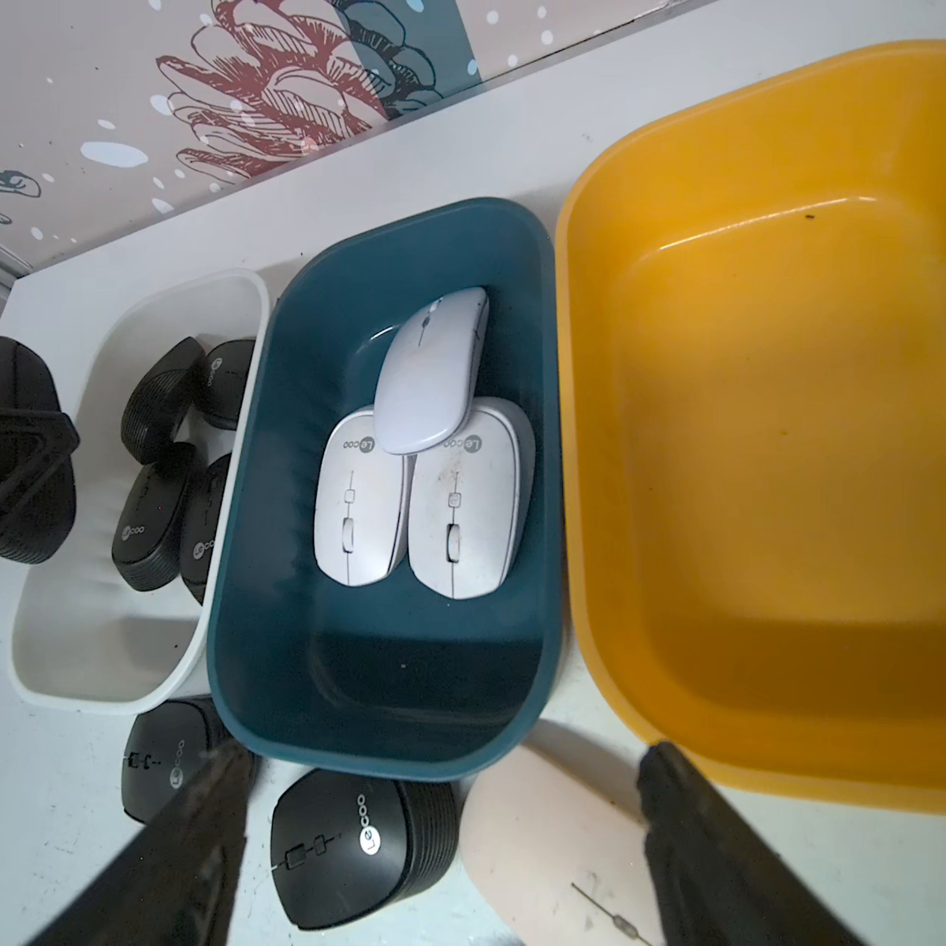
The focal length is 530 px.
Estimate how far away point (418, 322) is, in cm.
29.2
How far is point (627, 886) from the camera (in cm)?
18.4
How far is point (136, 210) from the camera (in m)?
0.586
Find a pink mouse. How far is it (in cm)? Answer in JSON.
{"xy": [560, 851], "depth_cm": 19.7}
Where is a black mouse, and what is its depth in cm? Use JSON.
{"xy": [348, 851], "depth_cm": 22.3}
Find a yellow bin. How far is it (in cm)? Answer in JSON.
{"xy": [839, 459], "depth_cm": 22.0}
